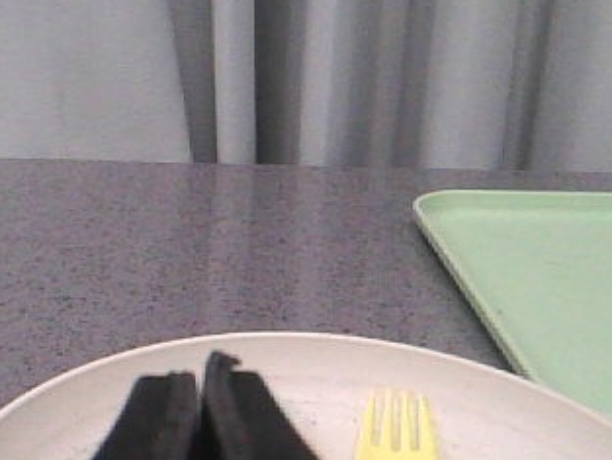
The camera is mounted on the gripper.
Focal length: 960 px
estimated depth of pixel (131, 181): 61 centimetres
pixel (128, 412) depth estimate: 11 centimetres
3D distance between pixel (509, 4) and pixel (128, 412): 59 centimetres
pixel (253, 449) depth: 10 centimetres
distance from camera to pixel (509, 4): 65 centimetres
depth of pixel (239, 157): 66 centimetres
